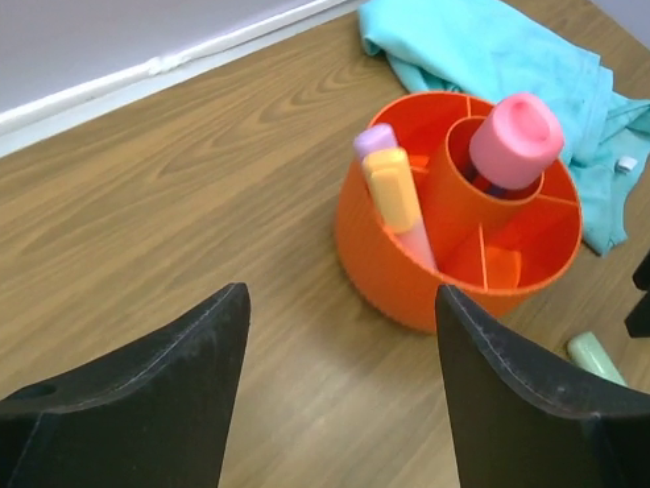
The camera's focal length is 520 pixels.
(1) how much behind the tub at pixel (x=386, y=280) is the point at (x=330, y=190)
No need to be exact.
Solution: approx. 10 cm
(2) how much behind the point at (x=216, y=425) is the point at (x=384, y=232)
No need to be exact.
Solution: approx. 16 cm
(3) how much behind the point at (x=489, y=322) is the point at (x=339, y=438)
No need to be exact.
Solution: approx. 21 cm
(4) how much behind the point at (x=255, y=267) is the point at (x=584, y=27)
No need to be exact.
Solution: approx. 24 cm
(5) How distant is the point at (x=584, y=27) from the tub at pixel (x=386, y=280)? No need to be exact.
Solution: approx. 50 cm
